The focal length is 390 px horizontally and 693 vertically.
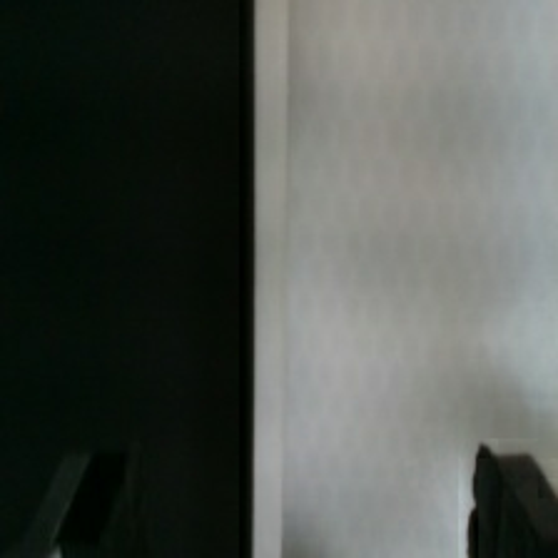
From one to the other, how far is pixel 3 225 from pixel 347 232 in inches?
4.29

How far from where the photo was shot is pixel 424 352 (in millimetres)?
126

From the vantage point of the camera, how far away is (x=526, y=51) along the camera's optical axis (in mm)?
112

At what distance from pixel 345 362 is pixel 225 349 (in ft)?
0.129

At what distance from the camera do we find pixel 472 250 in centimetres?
12.1

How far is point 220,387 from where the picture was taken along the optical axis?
0.131 meters

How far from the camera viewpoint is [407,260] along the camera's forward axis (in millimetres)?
122

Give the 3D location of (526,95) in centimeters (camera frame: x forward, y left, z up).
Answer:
(11.4, -7.0, 2.9)

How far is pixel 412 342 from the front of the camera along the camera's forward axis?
0.126 m

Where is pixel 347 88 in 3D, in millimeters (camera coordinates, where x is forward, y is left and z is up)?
(116, -19, 31)

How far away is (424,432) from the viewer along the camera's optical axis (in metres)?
0.130

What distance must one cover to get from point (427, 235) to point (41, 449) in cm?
13.5

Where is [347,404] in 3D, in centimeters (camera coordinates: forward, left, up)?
(13.0, -2.1, -2.4)

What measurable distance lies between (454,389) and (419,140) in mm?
47

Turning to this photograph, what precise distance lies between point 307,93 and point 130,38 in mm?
53

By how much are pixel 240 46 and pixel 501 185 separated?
0.266ft

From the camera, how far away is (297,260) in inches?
4.84

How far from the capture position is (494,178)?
0.117m
